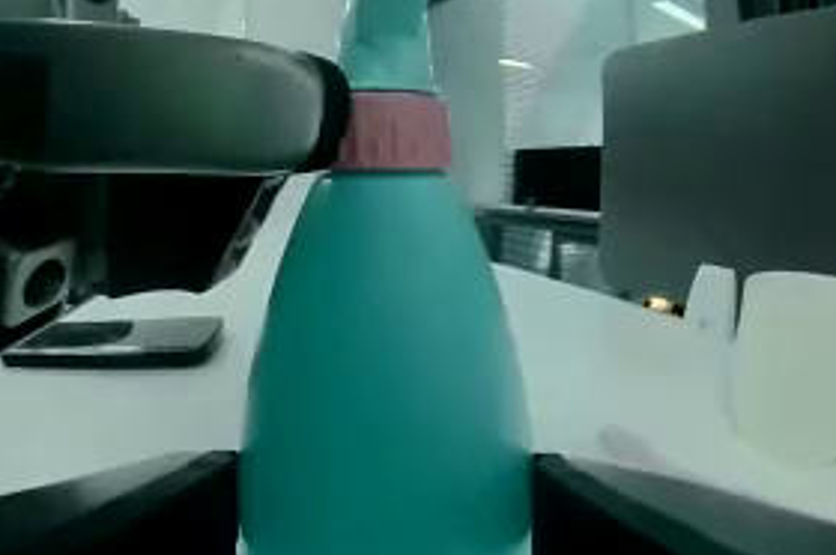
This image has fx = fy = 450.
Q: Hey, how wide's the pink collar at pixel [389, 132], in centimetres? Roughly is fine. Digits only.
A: 2
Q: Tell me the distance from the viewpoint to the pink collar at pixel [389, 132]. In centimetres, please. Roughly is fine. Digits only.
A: 8
